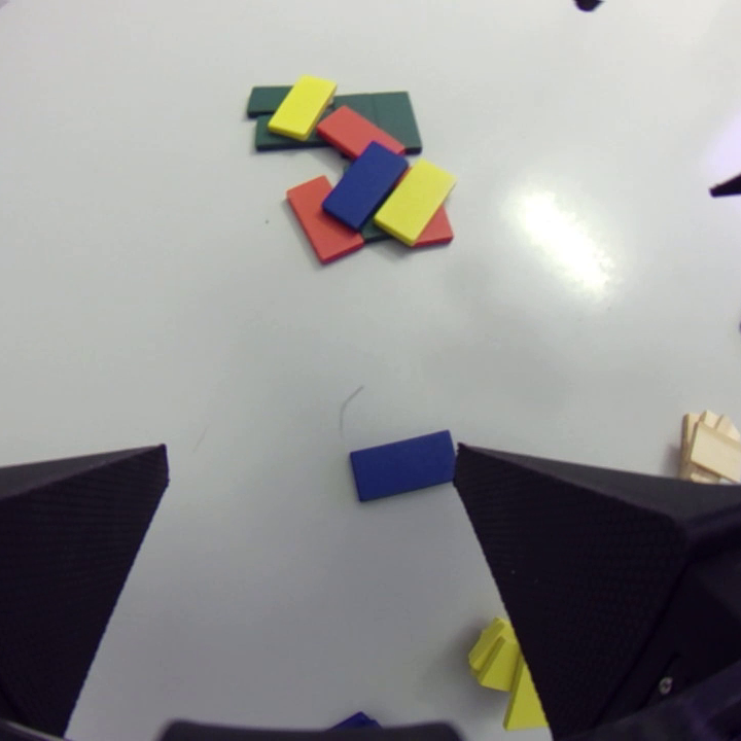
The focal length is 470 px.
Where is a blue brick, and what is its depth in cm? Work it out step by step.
Pixel: (401, 465)
Edges: (398, 441), (410, 491)
Size in the image = √((410 - 398)² + (491 - 441)²) = 51 px
Physical size ≈ 2.1 cm
Depth = focal length × physical size / size in the image = 470 × 2.1 / 51 = 19.4 cm
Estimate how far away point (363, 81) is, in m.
0.24
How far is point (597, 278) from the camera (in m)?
0.20
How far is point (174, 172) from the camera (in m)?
0.23
